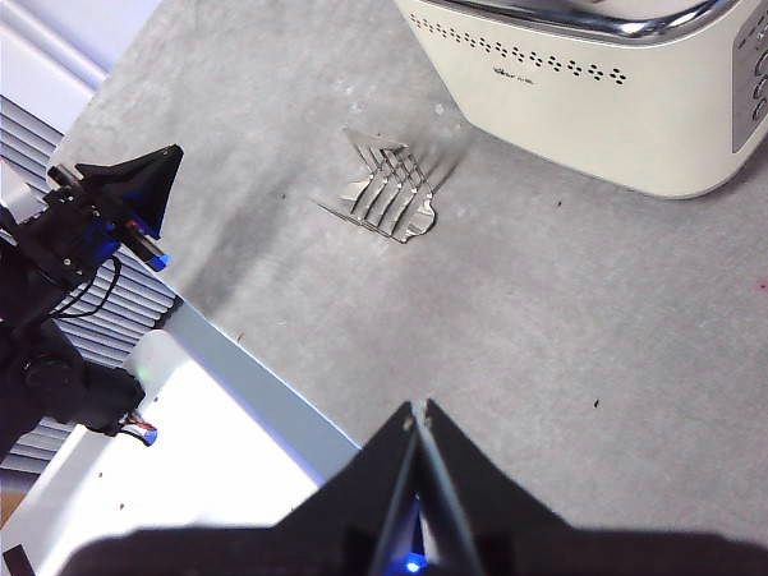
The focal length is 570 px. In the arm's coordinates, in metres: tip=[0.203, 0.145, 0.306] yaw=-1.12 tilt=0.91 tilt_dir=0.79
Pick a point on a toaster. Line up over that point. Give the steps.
Toaster: at (626, 77)
Going straight down, the gripper lands at: (598, 546)
Error right in the image ≈ 0.063 m
Error up in the image ≈ 0.218 m
Image right, in the arm's axes = (cos(yaw), sin(yaw)) = (cos(-1.12), sin(-1.12)) = (0.436, -0.900)
Image up, in the arm's axes = (-sin(yaw), cos(yaw)) = (0.900, 0.436)
Move = error right · image right + error up · image up = 0.063 · (0.436, -0.900) + 0.218 · (0.900, 0.436) = (0.224, 0.038) m
New position = tip + move = (0.203, 0.145) + (0.224, 0.038) = (0.427, 0.183) m
Distance to move = √(0.224² + 0.038²) = 0.227 m
Lined up before the move (within 0.02 m)? 0.227 ≥ 0.02, so no
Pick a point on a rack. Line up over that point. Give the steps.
Rack: at (390, 190)
Going straight down, the gripper lands at: (598, 546)
Error right in the image ≈ -0.146 m
Error up in the image ≈ 0.313 m
Image right, in the arm's axes = (cos(yaw), sin(yaw)) = (cos(-1.12), sin(-1.12)) = (0.436, -0.900)
Image up, in the arm's axes = (-sin(yaw), cos(yaw)) = (0.900, 0.436)
Move = error right · image right + error up · image up = -0.146 · (0.436, -0.900) + 0.313 · (0.900, 0.436) = (0.218, 0.268) m
New position = tip + move = (0.203, 0.145) + (0.218, 0.268) = (0.421, 0.413) m
Distance to move = √(0.218² + 0.268²) = 0.345 m
Lined up before the move (within 0.02 m)? 0.345 ≥ 0.02, so no
